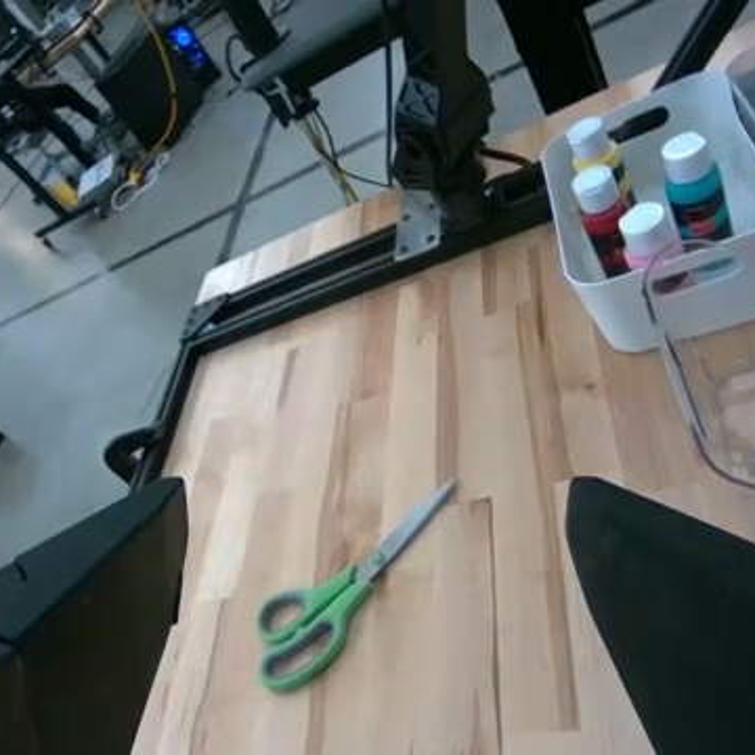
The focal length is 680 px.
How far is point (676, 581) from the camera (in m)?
0.080
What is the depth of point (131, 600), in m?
0.082
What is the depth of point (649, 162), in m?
0.551
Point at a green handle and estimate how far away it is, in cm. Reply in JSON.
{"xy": [292, 670], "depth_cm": 47.4}
